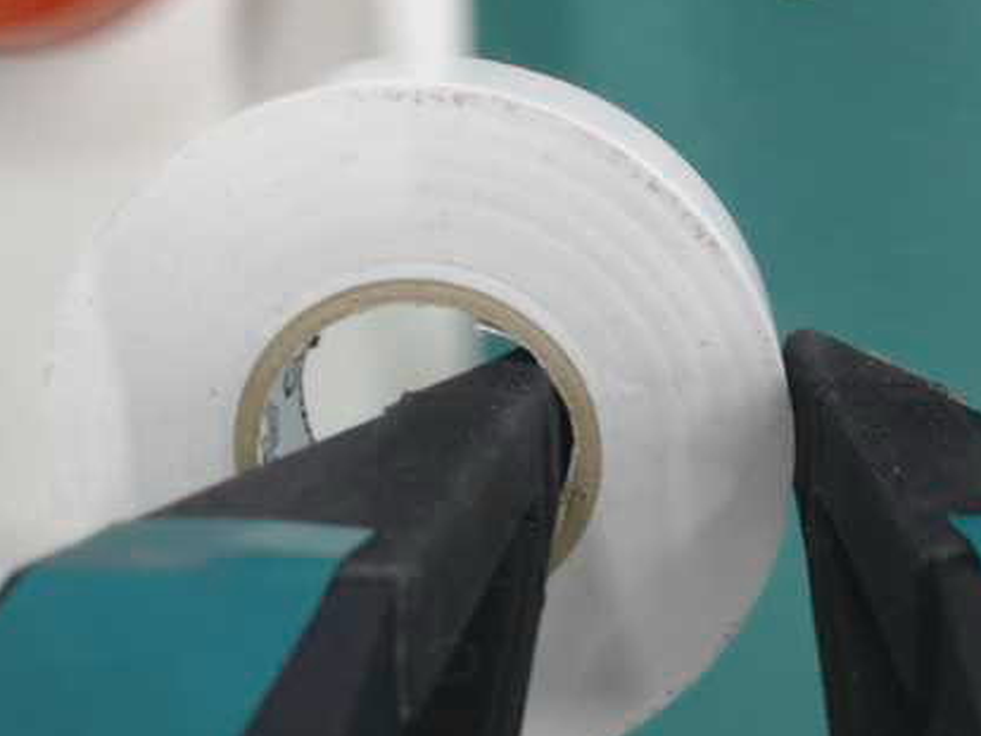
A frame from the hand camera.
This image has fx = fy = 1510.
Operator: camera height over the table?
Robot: 9.3 inches
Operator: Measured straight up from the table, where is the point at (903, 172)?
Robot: 0.0 inches
